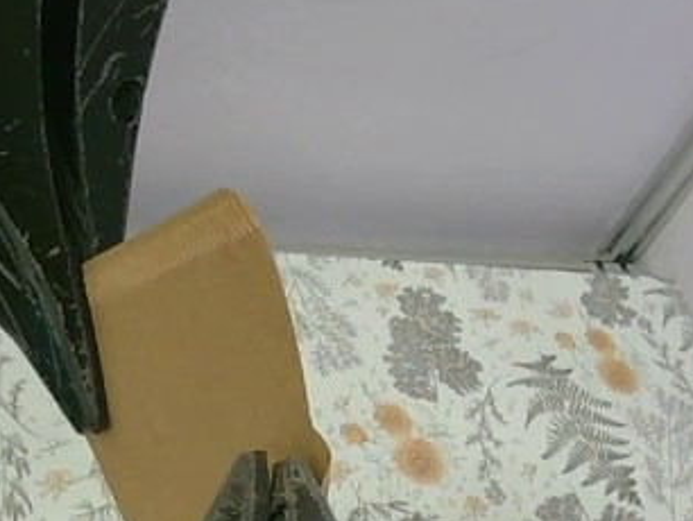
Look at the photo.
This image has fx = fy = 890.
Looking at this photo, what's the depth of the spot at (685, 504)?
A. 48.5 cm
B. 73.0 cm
B
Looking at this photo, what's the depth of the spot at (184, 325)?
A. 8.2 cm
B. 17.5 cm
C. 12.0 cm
B
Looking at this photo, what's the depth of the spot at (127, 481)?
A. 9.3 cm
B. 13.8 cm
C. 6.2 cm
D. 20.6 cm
D
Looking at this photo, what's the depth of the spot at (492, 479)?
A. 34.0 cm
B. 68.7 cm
B
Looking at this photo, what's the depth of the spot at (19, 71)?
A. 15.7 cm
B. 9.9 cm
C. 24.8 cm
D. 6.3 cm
A
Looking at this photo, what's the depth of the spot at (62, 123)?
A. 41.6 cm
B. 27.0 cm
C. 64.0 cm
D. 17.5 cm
D
